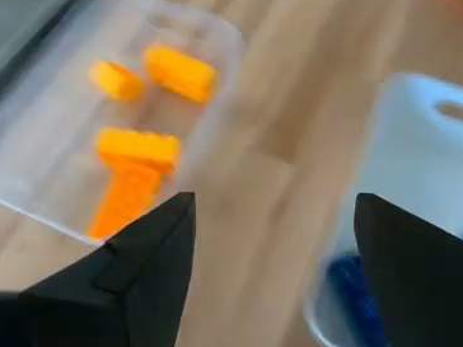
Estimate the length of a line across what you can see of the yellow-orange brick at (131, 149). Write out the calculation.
Real size ≈ 6.7 cm
Opposite edges: (97, 143), (178, 157)
Apparent size = sqrt((178 - 97)^2 + (157 - 143)^2) = 82 px
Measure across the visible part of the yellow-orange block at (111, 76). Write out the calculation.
Real size ≈ 4.7 cm
Opposite edges: (95, 65), (139, 97)
Apparent size = sqrt((139 - 95)^2 + (97 - 65)^2) = 54 px
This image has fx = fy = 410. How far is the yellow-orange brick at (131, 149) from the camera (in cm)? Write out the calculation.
Distance from the camera = focal length * real size / apparent size = 410 * 6.7 / 82 = 33.5 cm
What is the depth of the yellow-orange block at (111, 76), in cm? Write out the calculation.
Distance from the camera = focal length * real size / apparent size = 410 * 4.7 / 54 = 35.7 cm
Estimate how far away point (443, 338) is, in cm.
7.1
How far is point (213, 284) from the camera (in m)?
0.31
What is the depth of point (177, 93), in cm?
39.2
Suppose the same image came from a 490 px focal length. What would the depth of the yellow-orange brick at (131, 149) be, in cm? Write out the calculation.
Distance from the camera = focal length * real size / apparent size = 490 * 6.7 / 82 = 40.0 cm
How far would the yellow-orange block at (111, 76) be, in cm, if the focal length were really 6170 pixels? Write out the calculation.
Distance from the camera = focal length * real size / apparent size = 6170 * 4.7 / 54 = 537.0 cm
